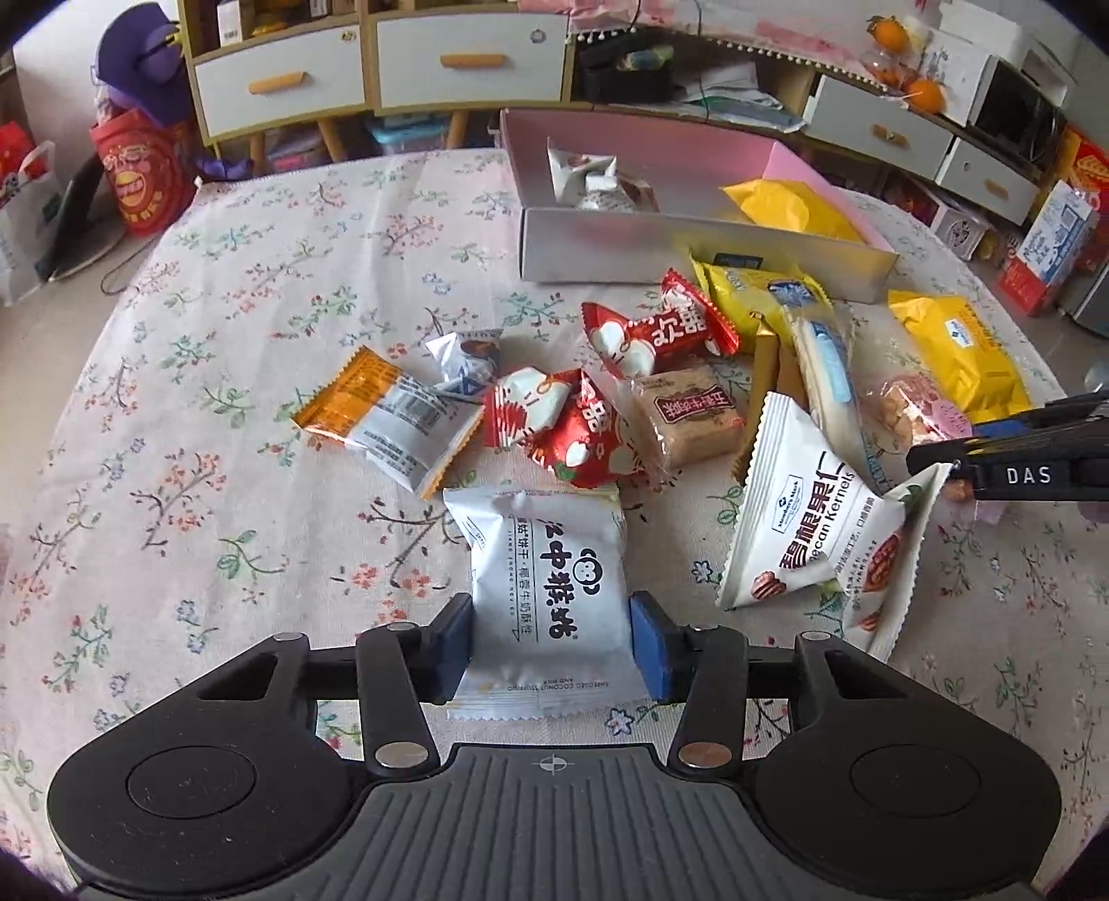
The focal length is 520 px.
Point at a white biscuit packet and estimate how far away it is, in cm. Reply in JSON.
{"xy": [552, 630], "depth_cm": 13.4}
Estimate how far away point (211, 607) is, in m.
0.157
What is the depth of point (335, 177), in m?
0.341
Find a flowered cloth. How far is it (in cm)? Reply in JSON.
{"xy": [186, 530], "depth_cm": 17.3}
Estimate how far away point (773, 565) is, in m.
0.160
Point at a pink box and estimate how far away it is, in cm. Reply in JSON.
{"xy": [687, 161], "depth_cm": 37.5}
